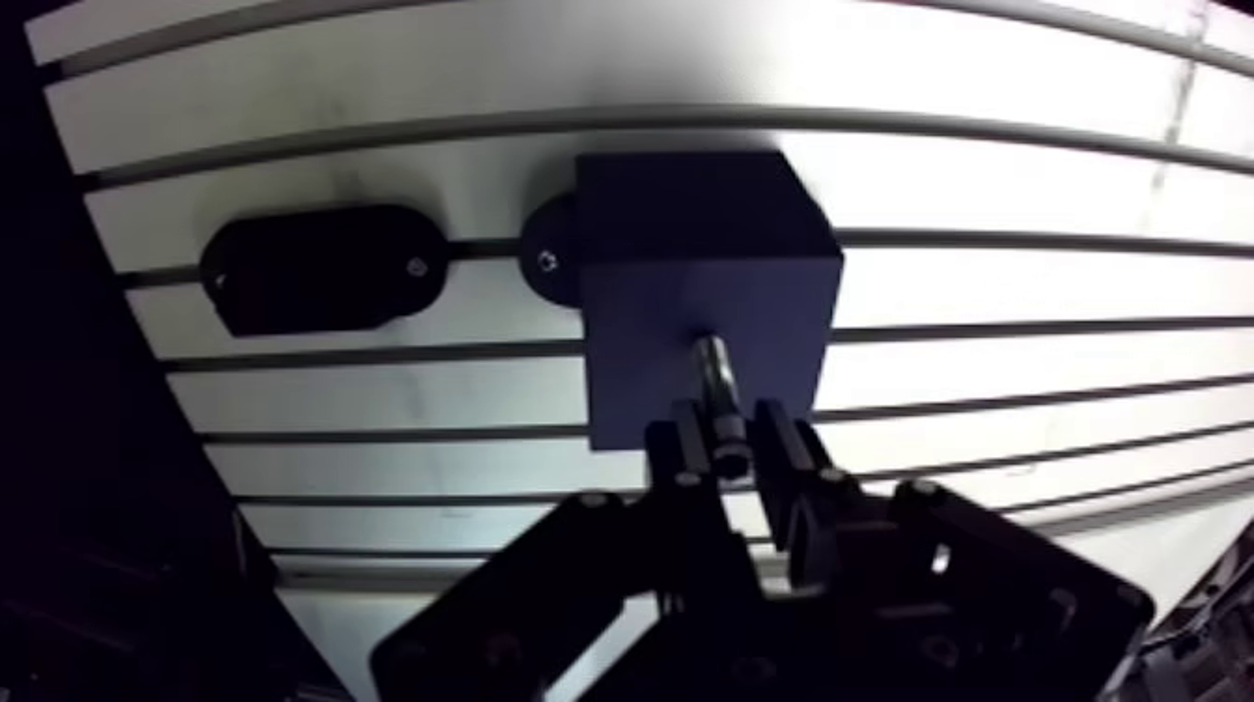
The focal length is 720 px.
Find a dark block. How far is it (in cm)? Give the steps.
Pixel: (672, 243)
Opposite edges: (577, 303), (836, 294)
Apparent size = sqrt((836 - 577)^2 + (303 - 294)^2) = 259 px
Physical size: about 7.5 cm
Distance from the camera = focal length * physical size / apparent size = 720 * 7.5 / 259 = 20.8 cm
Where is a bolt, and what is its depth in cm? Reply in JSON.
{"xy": [715, 383], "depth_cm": 18.6}
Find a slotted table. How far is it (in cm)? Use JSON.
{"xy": [1027, 185], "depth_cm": 25.1}
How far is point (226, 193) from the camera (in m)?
0.243
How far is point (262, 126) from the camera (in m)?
0.227
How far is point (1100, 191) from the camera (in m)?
0.251
